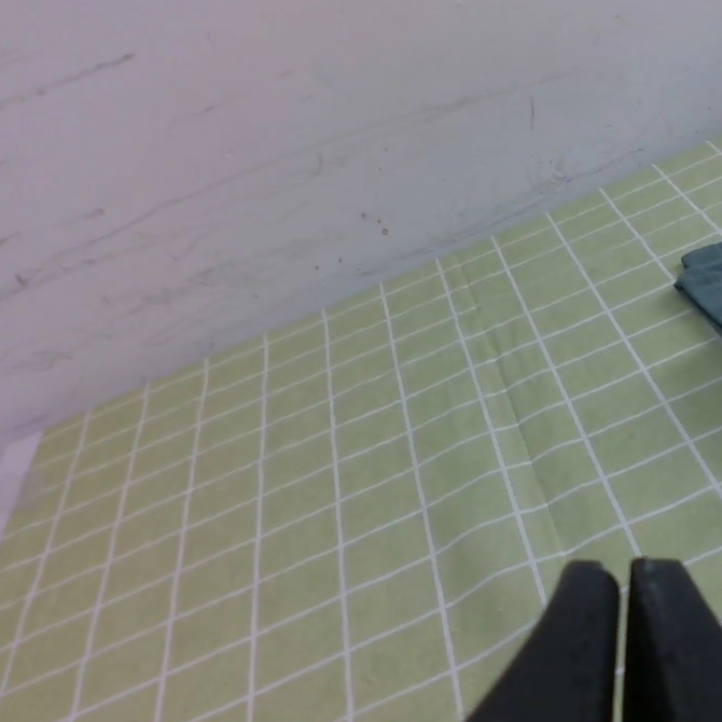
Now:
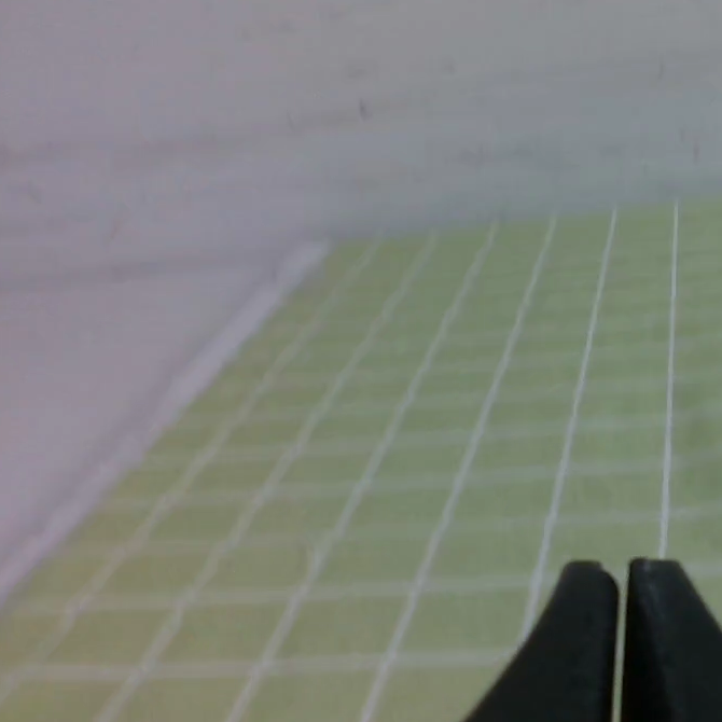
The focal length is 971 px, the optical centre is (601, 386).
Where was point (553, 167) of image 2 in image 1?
[245, 288]
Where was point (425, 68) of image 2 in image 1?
[73, 235]
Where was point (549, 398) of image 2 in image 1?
[313, 566]
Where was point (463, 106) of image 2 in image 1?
[129, 258]
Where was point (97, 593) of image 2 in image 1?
out of view
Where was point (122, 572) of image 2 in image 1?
out of view
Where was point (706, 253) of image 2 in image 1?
[422, 345]
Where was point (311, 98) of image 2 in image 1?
out of view
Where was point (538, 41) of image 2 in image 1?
[184, 177]
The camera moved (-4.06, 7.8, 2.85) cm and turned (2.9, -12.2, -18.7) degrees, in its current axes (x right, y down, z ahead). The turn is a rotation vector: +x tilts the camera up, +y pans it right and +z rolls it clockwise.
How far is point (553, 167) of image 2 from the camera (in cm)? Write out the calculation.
Same point in image 1: (245, 288)
Lens distortion: small
Corrected for the turn = (245, 288) rotated by (-2.9, 12.2, 18.7) degrees = (503, 270)
Parallax in y = 270 - 167 = 103 px
Pixels from centre = 270 - 386 = -116 px
Depth = (focal length · move down - pixels from centre · move ahead) / parallax = (971 · 7.8 - (-116) · 2.85) / 103 = (7573.8 - (-330.6)) / 103 = 7904.4 / 103 = 76.7 cm
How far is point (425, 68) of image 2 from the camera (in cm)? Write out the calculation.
Same point in image 1: (73, 235)
Lens distortion: small
Corrected for the turn = (73, 235) rotated by (-2.9, 12.2, 18.7) degrees = (377, 179)
Parallax in y = 179 - 68 = 111 px
Pixels from centre = 179 - 386 = -207 px
Depth = (focal length · move down - pixels from centre · move ahead) / parallax = (971 · 7.8 - (-207) · 2.85) / 111 = (7573.8 - (-589.95)) / 111 = 8163.75 / 111 = 73.5 cm
